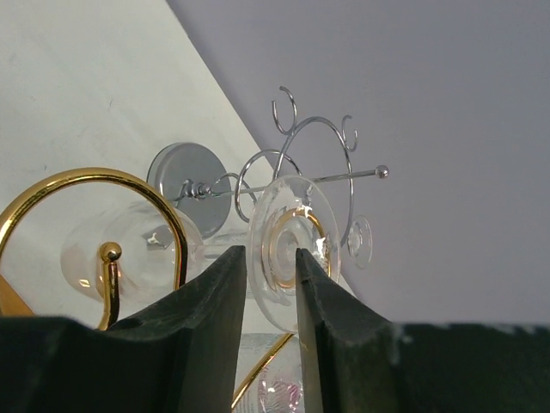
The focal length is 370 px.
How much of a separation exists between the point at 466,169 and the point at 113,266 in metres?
0.592

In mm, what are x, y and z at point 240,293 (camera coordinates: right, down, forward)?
(-12, 31, 132)

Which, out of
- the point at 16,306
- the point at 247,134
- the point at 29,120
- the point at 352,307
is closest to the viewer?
the point at 352,307

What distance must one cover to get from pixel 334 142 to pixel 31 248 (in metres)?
0.466

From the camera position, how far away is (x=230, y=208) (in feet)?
2.069

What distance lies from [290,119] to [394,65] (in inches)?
7.89

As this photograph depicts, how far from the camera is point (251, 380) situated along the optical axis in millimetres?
171

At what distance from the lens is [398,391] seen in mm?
30

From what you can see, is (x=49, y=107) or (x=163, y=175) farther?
(x=163, y=175)

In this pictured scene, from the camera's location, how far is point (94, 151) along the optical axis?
0.450m

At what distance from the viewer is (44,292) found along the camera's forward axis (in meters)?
0.394

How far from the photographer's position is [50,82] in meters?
0.415

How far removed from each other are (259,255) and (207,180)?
43.0cm

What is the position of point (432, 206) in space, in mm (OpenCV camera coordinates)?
(285, 1, 663)

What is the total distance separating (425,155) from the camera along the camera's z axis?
0.587 m

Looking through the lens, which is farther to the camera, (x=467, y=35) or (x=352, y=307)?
(x=467, y=35)

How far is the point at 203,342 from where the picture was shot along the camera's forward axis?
0.076 metres

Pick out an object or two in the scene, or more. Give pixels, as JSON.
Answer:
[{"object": "clear wine glass", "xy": [296, 240]}]
